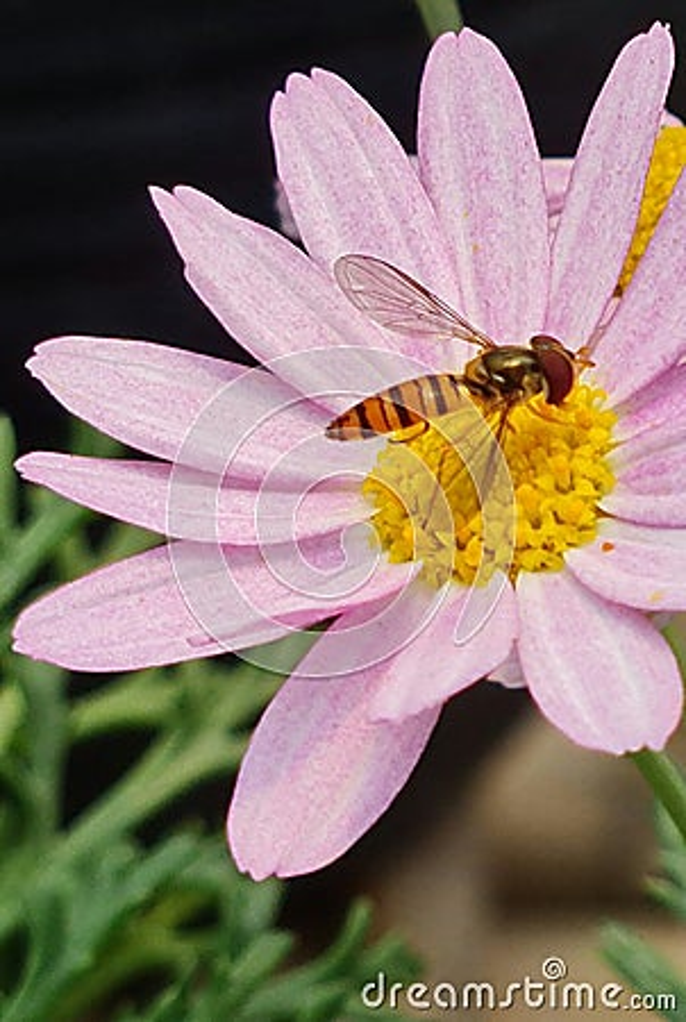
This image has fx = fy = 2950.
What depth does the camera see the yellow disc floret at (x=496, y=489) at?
Roughly 12.3 centimetres from the viewpoint.
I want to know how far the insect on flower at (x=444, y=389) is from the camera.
Depth: 12.2 centimetres.
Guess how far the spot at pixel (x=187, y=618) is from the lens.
Depth: 11.3 centimetres.
